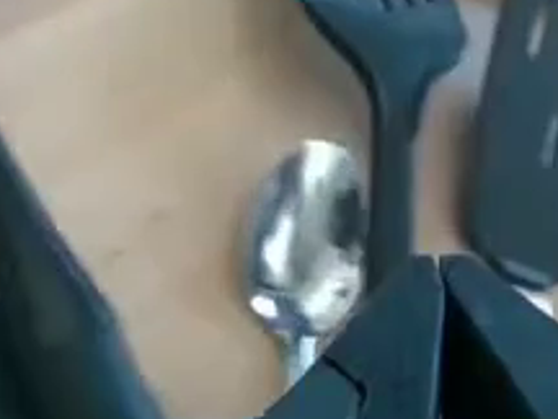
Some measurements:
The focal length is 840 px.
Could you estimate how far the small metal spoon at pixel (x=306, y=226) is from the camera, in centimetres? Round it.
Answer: 27 cm or so.
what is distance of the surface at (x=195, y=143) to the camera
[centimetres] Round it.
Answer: Somewhere near 28 cm.
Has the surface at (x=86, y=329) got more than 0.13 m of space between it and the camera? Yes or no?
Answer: Yes.
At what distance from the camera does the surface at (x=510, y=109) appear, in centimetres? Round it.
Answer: It's roughly 32 cm from the lens.
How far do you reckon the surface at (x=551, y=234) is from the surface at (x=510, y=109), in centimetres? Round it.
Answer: Around 5 cm, point to point.
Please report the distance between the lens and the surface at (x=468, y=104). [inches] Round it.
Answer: 13 in or so.
